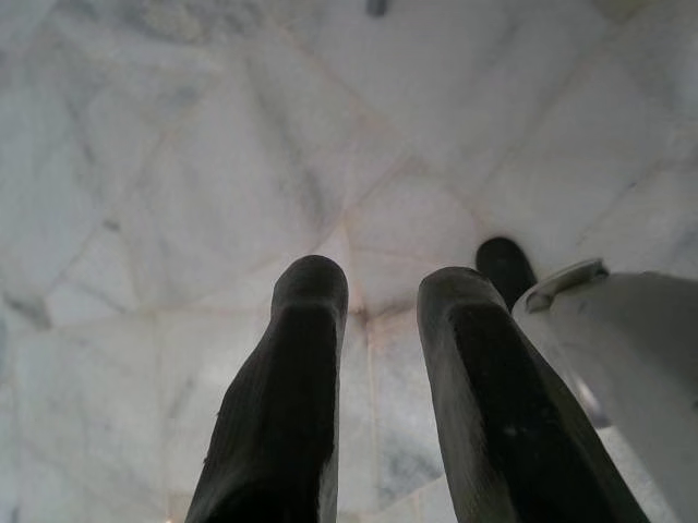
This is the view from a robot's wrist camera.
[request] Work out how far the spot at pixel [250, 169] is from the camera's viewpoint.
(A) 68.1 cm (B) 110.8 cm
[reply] (A) 68.1 cm
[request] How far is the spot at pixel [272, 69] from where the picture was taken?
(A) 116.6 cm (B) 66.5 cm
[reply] (B) 66.5 cm
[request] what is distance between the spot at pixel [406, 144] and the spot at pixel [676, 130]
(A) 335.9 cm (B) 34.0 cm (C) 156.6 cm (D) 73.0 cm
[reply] (B) 34.0 cm
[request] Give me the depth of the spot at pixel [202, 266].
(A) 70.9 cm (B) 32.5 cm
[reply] (A) 70.9 cm
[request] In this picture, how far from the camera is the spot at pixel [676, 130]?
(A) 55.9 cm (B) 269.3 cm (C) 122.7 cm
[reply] (A) 55.9 cm
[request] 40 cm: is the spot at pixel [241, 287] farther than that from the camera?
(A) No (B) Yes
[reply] (B) Yes
